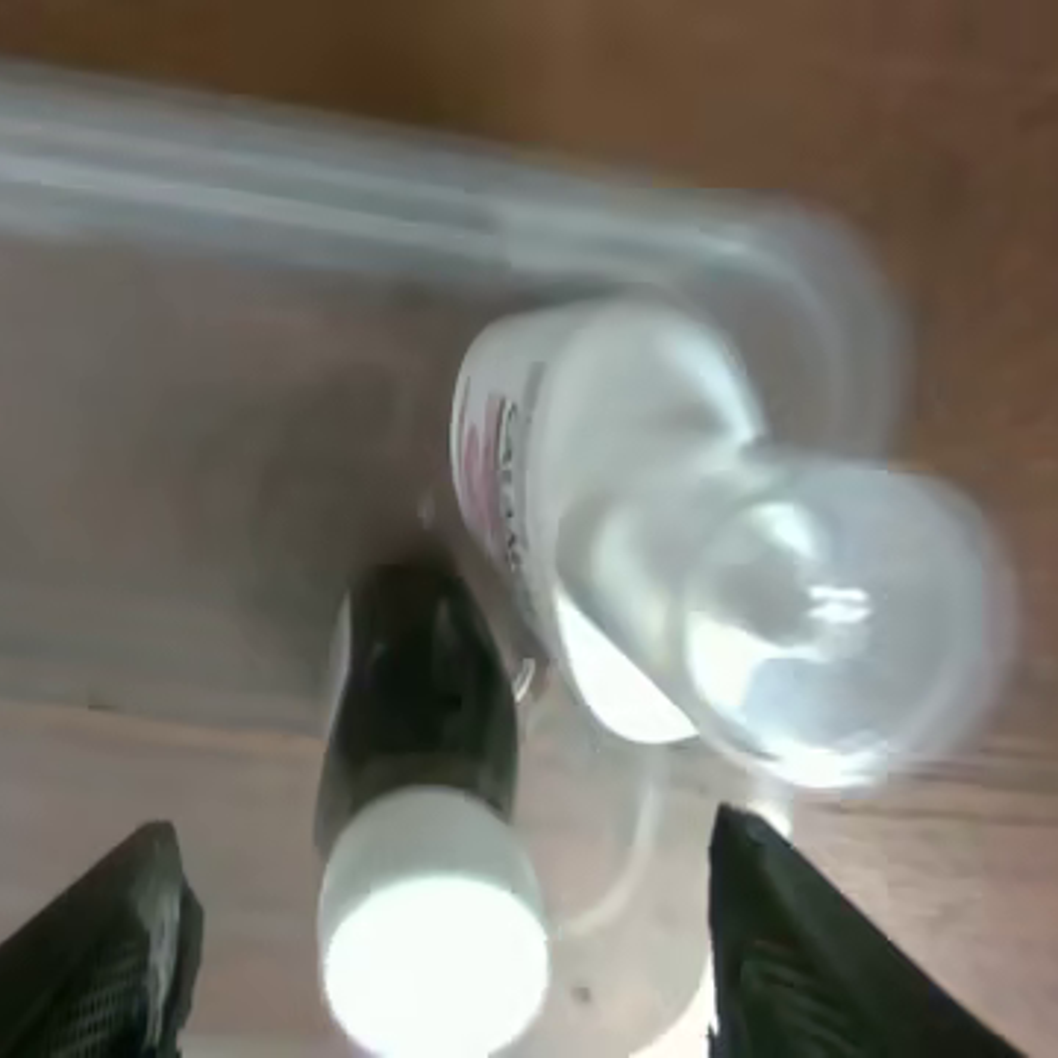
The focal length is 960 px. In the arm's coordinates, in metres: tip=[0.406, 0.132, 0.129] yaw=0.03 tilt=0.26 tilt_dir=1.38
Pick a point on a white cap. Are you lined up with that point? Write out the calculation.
White cap: pixel (436, 947)
Where the gripper would land: (387, 655)
Error right in the picture ≈ 0.005 m
Error up in the picture ≈ -0.023 m
Picture right, in the arm's axes = (cos(yaw), sin(yaw)) = (cos(0.03), sin(0.03)) = (1.000, 0.030)
Picture up, in the arm's axes = (-sin(yaw), cos(yaw)) = (-0.030, 1.000)
Move = error right × picture right + error up × picture up = 0.005 × (1.000, 0.030) + (-0.023) × (-0.030, 1.000) = (0.006, -0.023) m
Goal = tip + move = (0.406, 0.132) + (0.006, -0.023) = (0.412, 0.109) m
Length of the move = √(0.006² + (-0.023)²) = 0.024 m
Lined up (within 0.02 m)? 0.024 ≥ 0.02, so no
